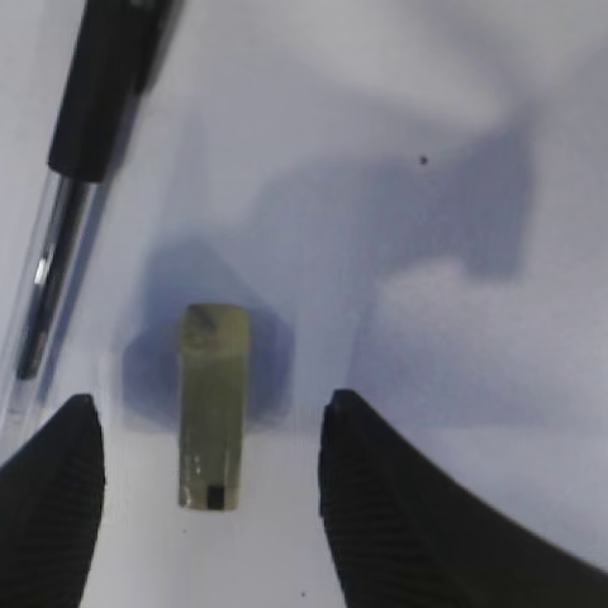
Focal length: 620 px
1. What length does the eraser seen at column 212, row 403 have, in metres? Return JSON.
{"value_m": 0.038}
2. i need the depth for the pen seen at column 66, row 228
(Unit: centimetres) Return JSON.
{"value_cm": 11.7}
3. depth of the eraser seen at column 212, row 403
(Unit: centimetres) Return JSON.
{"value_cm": 10.8}
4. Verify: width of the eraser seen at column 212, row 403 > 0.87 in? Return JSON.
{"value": false}
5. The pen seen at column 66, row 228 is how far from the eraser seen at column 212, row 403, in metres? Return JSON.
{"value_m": 0.042}
